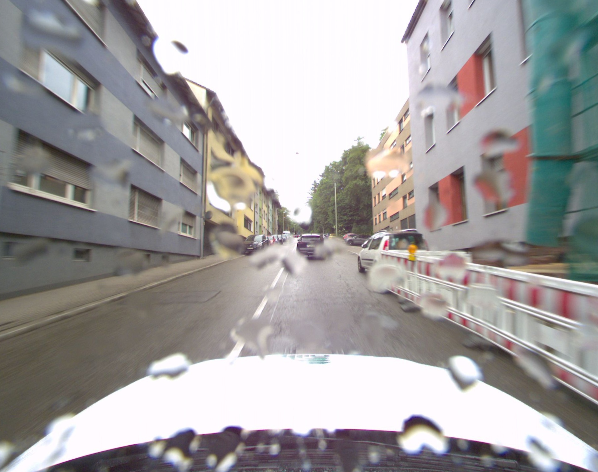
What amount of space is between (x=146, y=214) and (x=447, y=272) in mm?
12834

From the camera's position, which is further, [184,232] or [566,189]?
[184,232]

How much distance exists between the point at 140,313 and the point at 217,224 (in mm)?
19663

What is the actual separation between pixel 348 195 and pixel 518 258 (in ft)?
154

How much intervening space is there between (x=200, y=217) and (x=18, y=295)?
13889 millimetres

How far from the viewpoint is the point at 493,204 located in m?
9.44

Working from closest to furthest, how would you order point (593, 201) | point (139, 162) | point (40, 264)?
point (593, 201) → point (40, 264) → point (139, 162)

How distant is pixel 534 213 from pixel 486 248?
4.39 metres

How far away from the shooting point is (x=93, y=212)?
10277 millimetres

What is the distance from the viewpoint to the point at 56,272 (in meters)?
8.81

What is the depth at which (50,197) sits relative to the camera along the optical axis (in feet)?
28.8

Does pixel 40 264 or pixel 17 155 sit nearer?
pixel 17 155

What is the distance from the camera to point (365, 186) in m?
54.5

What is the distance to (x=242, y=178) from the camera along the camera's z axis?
35038mm

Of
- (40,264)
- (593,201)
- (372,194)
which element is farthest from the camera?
(372,194)

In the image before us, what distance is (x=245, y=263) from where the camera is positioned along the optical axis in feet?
59.3

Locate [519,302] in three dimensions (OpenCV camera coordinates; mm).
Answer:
(2489, 743, 3663)

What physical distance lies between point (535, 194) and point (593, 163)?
153cm

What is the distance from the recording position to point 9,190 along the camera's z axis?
7.30 m

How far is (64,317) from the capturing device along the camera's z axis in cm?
638

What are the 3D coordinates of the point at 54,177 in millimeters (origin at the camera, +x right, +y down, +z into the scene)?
(-6746, -1600, 8895)

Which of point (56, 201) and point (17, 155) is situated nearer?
point (17, 155)

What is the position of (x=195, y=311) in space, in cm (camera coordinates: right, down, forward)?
(-211, 151, 662)
